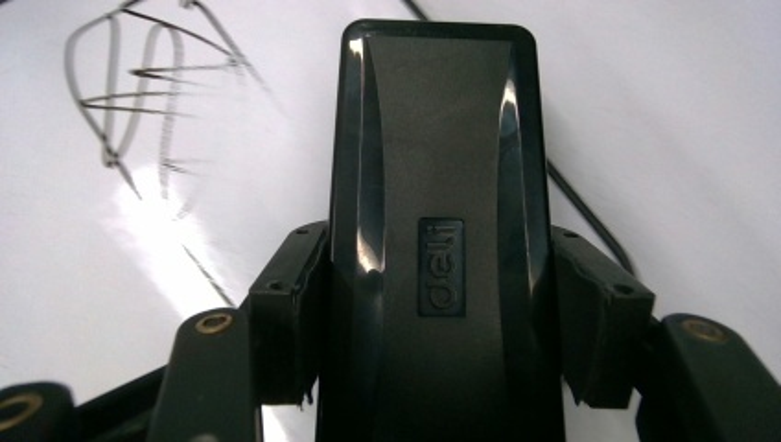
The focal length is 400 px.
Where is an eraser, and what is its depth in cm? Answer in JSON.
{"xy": [433, 229], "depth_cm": 7.7}
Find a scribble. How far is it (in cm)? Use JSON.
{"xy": [139, 94], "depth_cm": 12.9}
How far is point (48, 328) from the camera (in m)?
0.11
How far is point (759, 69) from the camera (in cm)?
13.1
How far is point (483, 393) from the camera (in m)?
0.07
